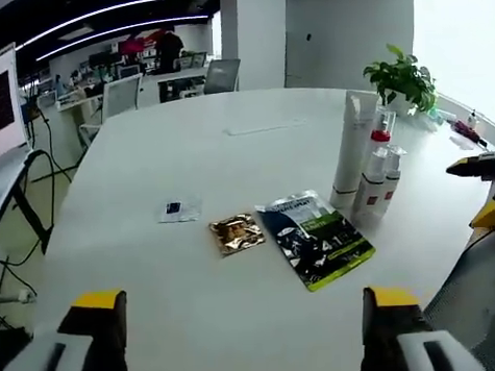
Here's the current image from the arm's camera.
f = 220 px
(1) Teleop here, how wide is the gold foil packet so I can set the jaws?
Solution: 62 millimetres.
